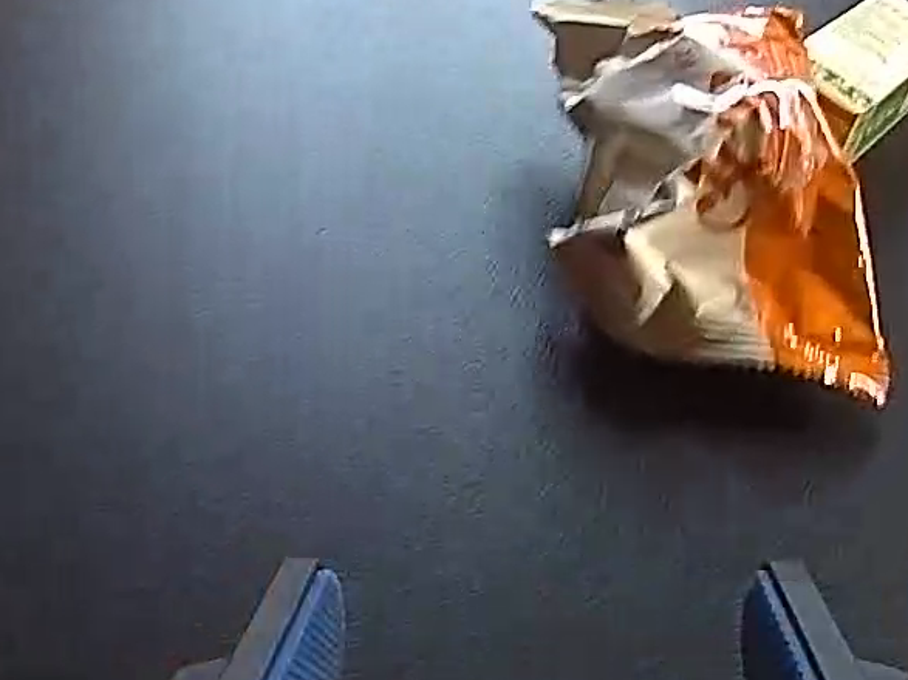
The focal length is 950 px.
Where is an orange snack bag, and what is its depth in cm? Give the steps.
Position in the image: (718, 241)
Endpoints: (575, 210), (858, 191)
Size in the image = sqrt((858 - 575)^2 + (210 - 191)^2) = 284 px
Actual size ≈ 7.3 cm
Distance from the camera = focal length * actual size / size in the image = 950 * 7.3 / 284 = 24.4 cm
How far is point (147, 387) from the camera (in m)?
0.21
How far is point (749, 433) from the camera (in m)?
0.22
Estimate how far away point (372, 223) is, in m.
0.25
